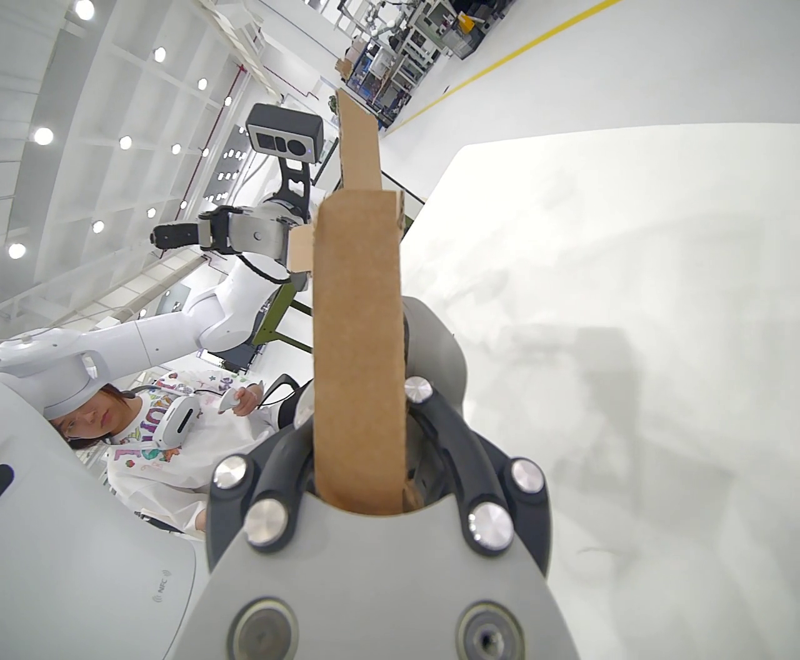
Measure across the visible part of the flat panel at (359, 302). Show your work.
Actual span ≈ 2.3 cm
Edge pixels: (312, 304), (402, 301)
Span in the image = √((402 - 312)² + (304 - 301)²) = 90 px
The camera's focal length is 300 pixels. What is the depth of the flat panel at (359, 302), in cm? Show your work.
Depth = focal length × actual span / span in the image = 300 × 2.3 / 90 = 7.7 cm
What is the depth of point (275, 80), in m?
5.066
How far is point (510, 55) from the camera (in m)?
1.956
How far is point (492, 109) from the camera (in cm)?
185.5
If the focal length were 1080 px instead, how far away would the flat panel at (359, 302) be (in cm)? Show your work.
Depth = focal length × actual span / span in the image = 1080 × 2.3 / 90 = 27.6 cm
